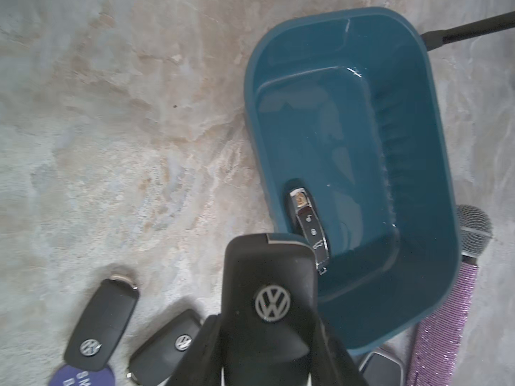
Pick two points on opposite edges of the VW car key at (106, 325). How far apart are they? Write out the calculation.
Physical size ≈ 3.3 cm
Endpoints: (82, 313), (122, 333)
Apparent size = sqrt((122 - 82)^2 + (333 - 313)^2) = 45 px
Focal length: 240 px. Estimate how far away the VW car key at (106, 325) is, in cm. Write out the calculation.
Distance from the camera = focal length * physical size / apparent size = 240 * 3.3 / 45 = 17.6 cm
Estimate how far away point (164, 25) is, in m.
0.20
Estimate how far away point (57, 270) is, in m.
0.18
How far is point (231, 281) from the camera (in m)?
0.08
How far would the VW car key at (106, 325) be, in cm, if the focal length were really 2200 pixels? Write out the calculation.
Distance from the camera = focal length * physical size / apparent size = 2200 * 3.3 / 45 = 161.3 cm
